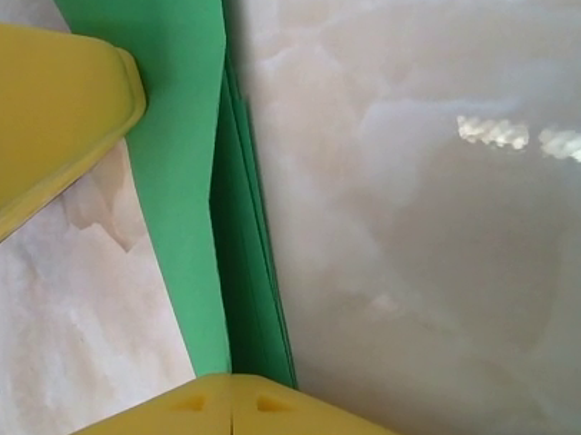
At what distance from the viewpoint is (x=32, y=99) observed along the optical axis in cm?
8.1

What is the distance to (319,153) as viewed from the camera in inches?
3.48

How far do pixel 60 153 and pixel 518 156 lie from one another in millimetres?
64

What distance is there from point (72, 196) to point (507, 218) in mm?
120

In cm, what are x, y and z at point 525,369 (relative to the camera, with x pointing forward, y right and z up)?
(6.9, 2.7, -1.8)

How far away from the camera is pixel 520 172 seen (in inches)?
2.66

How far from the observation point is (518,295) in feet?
0.227

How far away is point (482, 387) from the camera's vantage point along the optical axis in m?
0.073

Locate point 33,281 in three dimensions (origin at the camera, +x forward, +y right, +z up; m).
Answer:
(0.179, -0.085, -0.021)

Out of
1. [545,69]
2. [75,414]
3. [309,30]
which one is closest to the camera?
[545,69]

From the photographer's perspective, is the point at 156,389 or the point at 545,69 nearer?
the point at 545,69

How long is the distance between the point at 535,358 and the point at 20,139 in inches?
2.90

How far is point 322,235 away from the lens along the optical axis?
3.52 inches

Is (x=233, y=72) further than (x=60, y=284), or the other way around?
(x=60, y=284)

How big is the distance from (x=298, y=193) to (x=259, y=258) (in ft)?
0.043

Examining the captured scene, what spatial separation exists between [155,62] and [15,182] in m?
0.039

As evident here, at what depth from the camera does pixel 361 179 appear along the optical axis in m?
0.083

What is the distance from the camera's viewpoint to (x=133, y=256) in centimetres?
13.1

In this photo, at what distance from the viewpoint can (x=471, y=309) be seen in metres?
0.073

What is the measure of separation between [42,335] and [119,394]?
0.052 metres

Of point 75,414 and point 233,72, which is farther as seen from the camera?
point 75,414

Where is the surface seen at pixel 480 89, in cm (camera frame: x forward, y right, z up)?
(7.0, 2.3, 1.6)

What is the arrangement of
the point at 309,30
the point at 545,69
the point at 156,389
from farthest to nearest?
the point at 156,389 > the point at 309,30 > the point at 545,69
